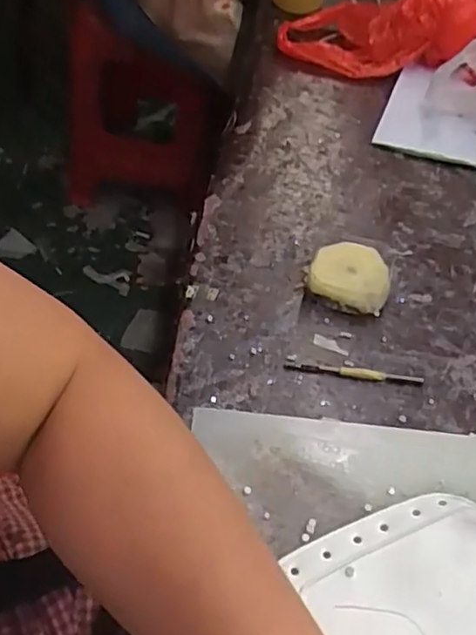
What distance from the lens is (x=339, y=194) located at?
1.946 ft

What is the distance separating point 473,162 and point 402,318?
0.230 m

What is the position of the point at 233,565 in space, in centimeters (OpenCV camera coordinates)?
(-0.2, 9.7, 25.3)

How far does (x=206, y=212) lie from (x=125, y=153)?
3.723 feet

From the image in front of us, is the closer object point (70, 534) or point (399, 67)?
point (70, 534)

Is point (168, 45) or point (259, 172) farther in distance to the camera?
point (168, 45)

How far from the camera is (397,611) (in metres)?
0.310

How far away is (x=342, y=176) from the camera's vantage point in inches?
24.34

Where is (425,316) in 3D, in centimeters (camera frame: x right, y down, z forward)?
(14.9, -0.1, 50.7)

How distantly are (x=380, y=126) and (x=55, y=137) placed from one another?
1272mm

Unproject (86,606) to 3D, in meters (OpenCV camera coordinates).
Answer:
(-0.111, 0.212, 0.474)

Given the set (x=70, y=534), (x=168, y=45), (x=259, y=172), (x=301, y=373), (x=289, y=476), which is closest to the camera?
(x=70, y=534)

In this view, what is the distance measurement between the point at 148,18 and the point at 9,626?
3.593 feet

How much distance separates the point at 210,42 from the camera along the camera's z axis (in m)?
1.154

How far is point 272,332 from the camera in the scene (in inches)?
19.04

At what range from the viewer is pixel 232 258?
0.528m

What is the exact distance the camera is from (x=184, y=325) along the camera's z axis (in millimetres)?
484

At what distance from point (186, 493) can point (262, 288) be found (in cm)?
26.3

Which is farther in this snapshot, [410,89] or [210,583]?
[410,89]

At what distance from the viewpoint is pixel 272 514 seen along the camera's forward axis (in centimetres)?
34.5

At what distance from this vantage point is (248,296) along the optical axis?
503mm

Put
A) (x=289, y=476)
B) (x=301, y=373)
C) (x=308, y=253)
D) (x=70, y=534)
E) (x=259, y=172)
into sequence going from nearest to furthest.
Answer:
1. (x=70, y=534)
2. (x=289, y=476)
3. (x=301, y=373)
4. (x=308, y=253)
5. (x=259, y=172)

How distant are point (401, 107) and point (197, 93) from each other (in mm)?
705
